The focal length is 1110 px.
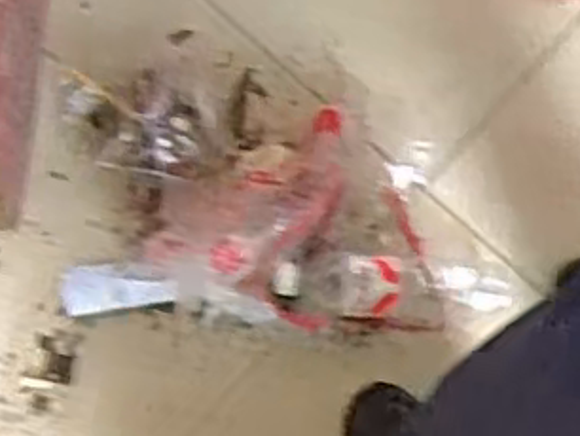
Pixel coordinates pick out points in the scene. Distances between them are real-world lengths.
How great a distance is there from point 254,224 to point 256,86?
198mm

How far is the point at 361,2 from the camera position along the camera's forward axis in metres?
1.27

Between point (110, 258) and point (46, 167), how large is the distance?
123 millimetres

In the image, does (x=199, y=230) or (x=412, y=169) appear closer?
(x=199, y=230)

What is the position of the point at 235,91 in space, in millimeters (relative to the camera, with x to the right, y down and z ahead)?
(-57, -133, 1171)

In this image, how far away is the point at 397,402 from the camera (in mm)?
1103

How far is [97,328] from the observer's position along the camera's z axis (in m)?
1.12

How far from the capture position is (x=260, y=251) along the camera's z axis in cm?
104.2

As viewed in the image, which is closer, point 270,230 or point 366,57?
point 270,230

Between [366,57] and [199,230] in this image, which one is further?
[366,57]

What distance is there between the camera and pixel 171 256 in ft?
3.41

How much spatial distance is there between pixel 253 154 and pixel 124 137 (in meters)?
0.14

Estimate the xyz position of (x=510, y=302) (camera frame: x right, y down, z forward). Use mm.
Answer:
(217, 82, 1127)

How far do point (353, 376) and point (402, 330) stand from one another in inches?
2.65

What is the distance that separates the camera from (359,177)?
3.753ft

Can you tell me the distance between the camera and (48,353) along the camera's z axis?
1.11m

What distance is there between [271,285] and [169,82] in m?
0.24

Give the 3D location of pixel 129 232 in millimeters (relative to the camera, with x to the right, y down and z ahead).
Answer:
(-165, 15, 1145)

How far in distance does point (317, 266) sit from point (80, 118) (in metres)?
0.30

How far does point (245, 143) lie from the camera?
1.15 metres

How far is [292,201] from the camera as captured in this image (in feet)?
3.54
